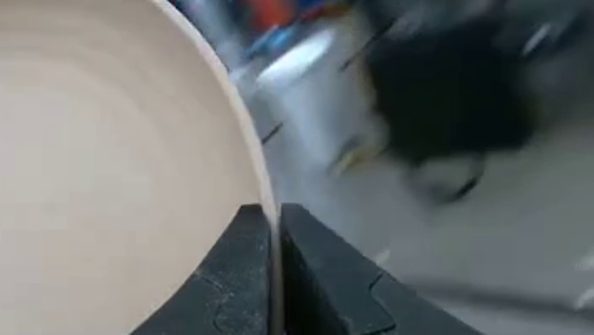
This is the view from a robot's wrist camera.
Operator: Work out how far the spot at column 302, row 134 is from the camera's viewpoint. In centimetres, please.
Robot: I'd estimate 315.4 centimetres.
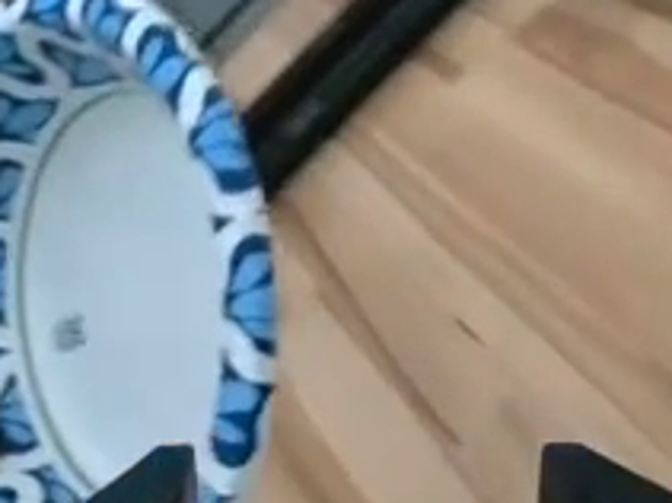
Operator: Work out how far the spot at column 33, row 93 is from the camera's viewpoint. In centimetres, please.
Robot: I'd estimate 32.7 centimetres.
